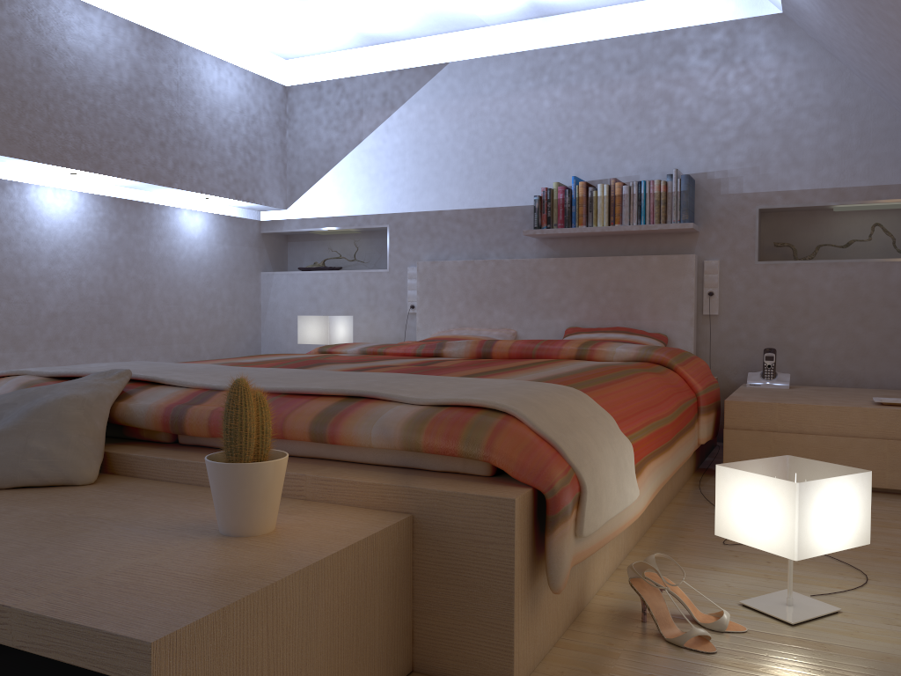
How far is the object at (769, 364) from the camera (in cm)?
383.8
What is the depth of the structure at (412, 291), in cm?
490.3
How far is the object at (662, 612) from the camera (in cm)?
168.3
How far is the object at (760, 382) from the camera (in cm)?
382.3
